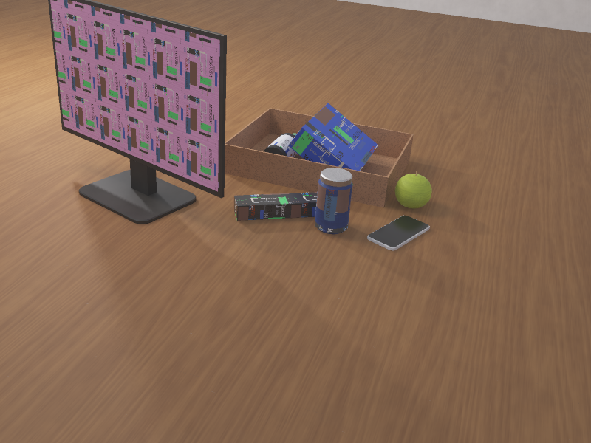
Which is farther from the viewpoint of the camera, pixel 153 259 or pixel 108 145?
pixel 108 145

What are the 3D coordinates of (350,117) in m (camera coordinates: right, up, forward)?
(0.168, 0.319, 2.009)

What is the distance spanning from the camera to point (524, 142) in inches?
75.23

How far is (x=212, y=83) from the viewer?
3.881 ft

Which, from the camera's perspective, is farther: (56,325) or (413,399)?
(56,325)

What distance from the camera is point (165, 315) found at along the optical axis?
108.1 cm

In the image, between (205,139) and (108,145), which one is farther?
(108,145)

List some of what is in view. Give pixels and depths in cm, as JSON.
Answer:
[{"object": "monitor", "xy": [142, 102], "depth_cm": 132.0}, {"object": "jar", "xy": [333, 201], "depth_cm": 131.6}]

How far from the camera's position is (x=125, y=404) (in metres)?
0.90

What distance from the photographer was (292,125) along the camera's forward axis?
1.80 metres

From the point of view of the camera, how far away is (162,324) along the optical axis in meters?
1.06

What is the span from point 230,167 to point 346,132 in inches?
11.67

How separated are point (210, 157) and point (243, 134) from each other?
412 mm

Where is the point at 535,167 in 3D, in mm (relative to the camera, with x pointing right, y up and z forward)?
(639, 145, 1753)

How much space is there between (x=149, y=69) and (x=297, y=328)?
0.58m

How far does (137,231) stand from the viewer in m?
1.32

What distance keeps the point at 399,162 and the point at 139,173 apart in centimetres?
59.8

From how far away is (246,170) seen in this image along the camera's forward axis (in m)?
1.56
